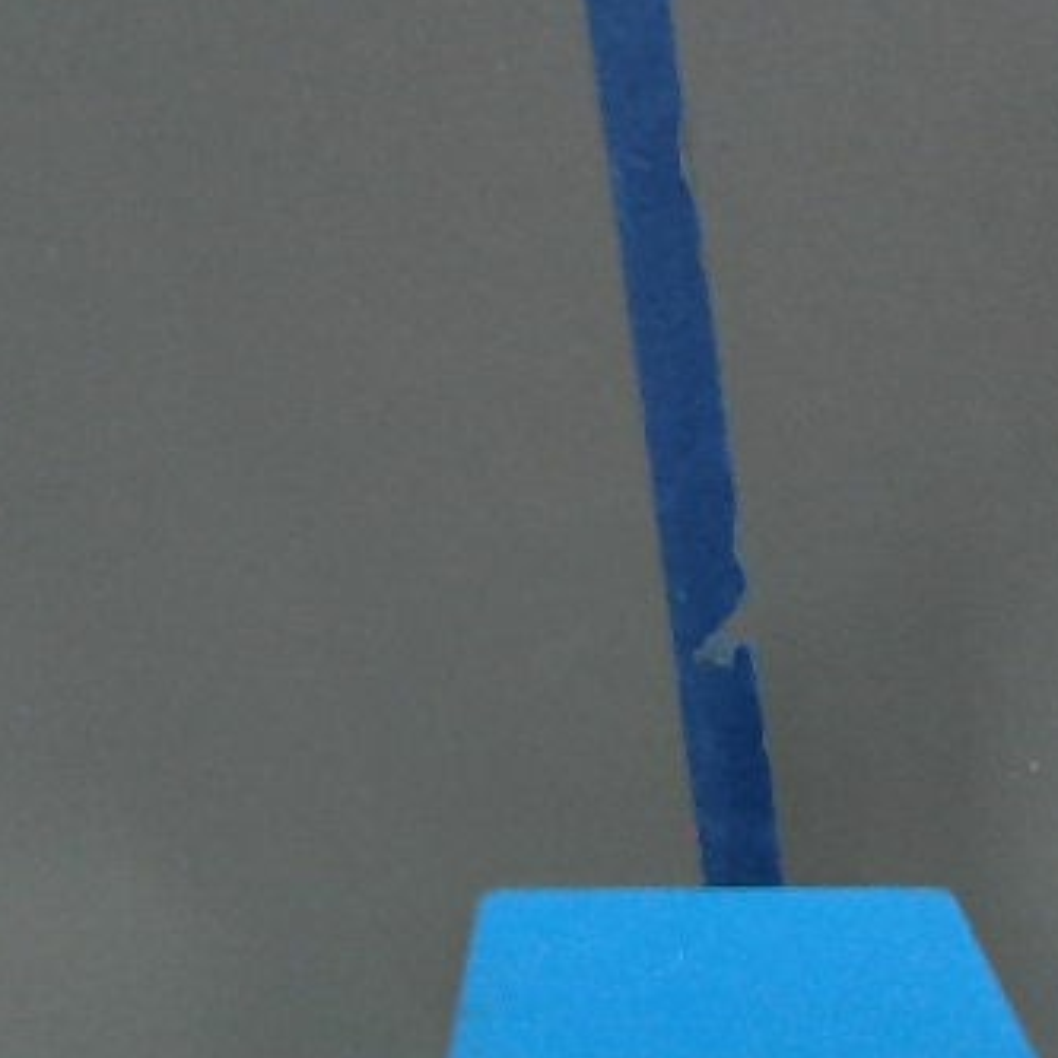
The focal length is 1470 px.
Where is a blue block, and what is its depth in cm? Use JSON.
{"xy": [640, 1021], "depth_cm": 12.4}
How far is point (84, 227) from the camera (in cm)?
18.5
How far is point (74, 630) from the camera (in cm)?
19.0
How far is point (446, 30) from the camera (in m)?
0.178
